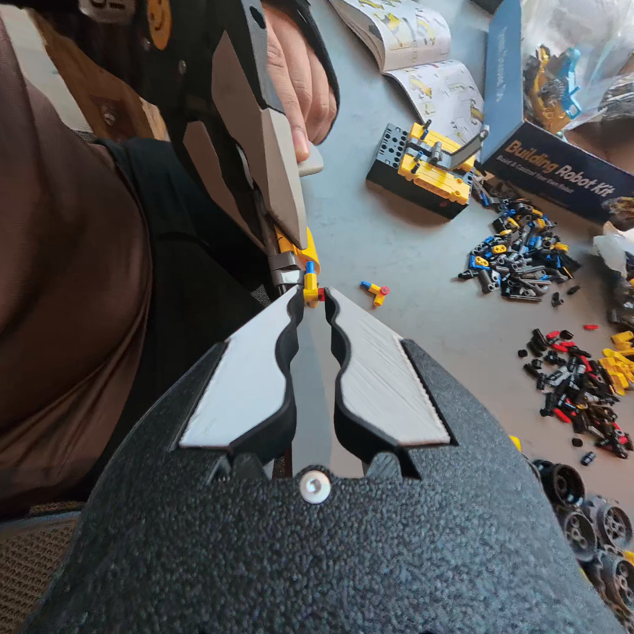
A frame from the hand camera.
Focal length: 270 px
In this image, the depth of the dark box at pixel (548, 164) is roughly 29.9 cm.
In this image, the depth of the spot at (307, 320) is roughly 21.6 cm.
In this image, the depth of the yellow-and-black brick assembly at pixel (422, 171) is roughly 25.3 cm.
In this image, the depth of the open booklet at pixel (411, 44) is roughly 33.3 cm.
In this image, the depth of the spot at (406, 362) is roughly 8.7 cm.
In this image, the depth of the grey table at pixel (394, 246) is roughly 25.9 cm.
